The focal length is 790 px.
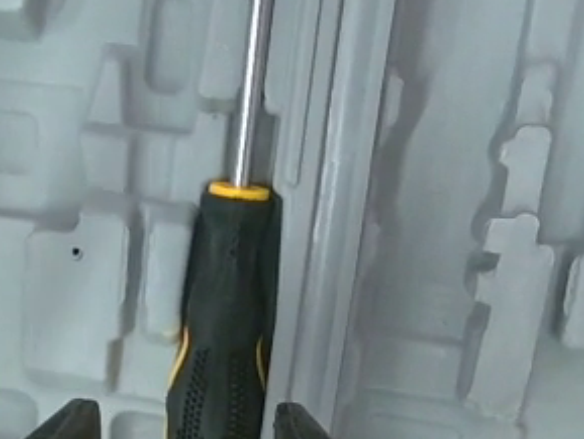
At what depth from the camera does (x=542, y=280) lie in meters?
0.181

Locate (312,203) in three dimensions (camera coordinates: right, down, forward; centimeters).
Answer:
(0.4, -0.3, 18.1)

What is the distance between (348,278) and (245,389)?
1.40 inches

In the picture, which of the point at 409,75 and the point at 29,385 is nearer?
the point at 409,75

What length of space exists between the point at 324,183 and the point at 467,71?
1.55 inches

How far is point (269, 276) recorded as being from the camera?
183 mm

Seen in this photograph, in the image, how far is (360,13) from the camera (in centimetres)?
17.8

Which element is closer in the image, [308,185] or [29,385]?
[308,185]

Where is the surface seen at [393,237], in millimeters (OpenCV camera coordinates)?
(24, 5, 193)

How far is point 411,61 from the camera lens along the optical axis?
0.600 feet

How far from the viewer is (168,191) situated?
0.192m

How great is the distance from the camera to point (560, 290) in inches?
7.26

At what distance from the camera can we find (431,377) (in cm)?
19.5

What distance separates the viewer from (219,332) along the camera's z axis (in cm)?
18.2

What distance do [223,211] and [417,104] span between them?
0.162 ft

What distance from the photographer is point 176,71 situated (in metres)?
0.190

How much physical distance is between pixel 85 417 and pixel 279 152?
78 millimetres

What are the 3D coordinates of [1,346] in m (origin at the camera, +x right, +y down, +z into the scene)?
(-0.079, 0.034, 0.204)

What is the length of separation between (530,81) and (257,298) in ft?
0.251

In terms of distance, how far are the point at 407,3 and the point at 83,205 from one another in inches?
3.46
